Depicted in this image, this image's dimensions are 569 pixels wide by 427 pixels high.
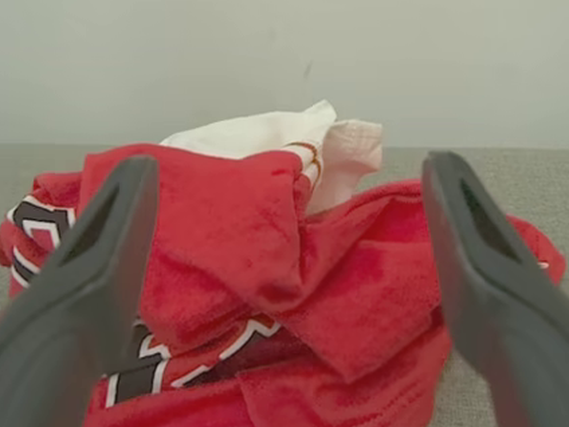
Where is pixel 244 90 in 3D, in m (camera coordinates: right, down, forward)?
(-0.038, -0.121, 0.633)

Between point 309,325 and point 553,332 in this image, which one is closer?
point 553,332

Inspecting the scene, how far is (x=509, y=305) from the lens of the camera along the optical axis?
8.0 centimetres

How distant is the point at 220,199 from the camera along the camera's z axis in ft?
0.68

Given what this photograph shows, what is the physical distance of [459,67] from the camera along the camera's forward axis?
1.903ft

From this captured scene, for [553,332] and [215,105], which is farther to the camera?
[215,105]

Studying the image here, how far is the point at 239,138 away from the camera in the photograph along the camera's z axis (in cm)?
29.8

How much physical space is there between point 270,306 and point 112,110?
517 millimetres

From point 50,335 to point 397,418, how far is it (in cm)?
17.7

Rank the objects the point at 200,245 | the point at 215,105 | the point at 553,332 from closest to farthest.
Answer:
the point at 553,332 → the point at 200,245 → the point at 215,105

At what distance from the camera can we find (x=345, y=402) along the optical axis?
230 millimetres

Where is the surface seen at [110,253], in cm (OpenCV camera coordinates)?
(-2.4, 0.5, 9.3)

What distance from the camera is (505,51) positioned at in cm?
56.5

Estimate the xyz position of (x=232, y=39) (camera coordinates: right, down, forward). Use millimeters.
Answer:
(-48, -165, 610)

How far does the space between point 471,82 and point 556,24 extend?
0.09m

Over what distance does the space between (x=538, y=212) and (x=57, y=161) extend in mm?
327

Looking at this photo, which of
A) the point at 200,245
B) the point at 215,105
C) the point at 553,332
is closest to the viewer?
the point at 553,332

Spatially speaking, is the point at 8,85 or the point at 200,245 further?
the point at 8,85

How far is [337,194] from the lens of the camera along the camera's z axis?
0.24 meters

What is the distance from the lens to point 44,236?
221 mm

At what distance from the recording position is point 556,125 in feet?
1.93

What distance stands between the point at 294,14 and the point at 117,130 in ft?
0.75

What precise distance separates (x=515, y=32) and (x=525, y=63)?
0.098ft
